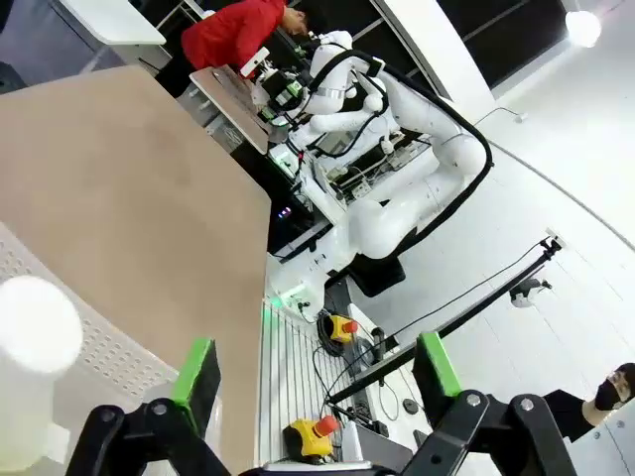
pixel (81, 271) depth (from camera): 0.362 metres
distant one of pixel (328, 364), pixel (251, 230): pixel (328, 364)
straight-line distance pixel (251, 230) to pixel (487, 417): 0.798 metres
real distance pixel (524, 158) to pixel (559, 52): 2.595 metres
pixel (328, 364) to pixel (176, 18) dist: 4.454 metres
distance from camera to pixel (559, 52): 4.081 metres
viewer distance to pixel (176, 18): 3.614 metres
